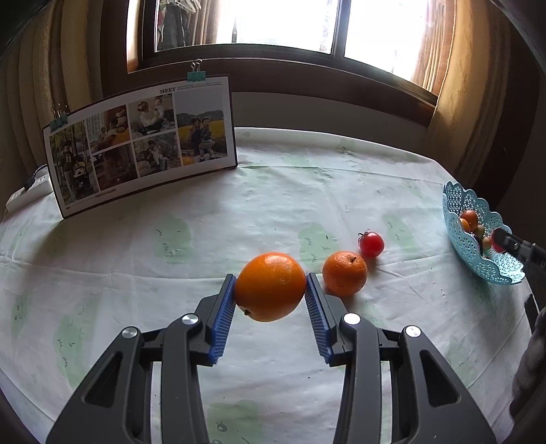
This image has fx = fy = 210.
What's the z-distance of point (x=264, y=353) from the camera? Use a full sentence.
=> The distance between the lens and point (x=264, y=353) is 13.5 centimeters.
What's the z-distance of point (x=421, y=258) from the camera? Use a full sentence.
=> The distance between the lens and point (x=421, y=258) is 21.1 centimeters.
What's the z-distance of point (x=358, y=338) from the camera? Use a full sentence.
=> The distance between the lens and point (x=358, y=338) is 6.2 centimeters.
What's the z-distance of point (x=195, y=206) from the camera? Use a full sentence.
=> The distance between the lens and point (x=195, y=206) is 24.1 centimeters.
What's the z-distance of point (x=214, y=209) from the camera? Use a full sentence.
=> The distance between the lens and point (x=214, y=209) is 23.9 centimeters.
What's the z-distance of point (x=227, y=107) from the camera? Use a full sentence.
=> The distance between the lens and point (x=227, y=107) is 26.3 centimeters.
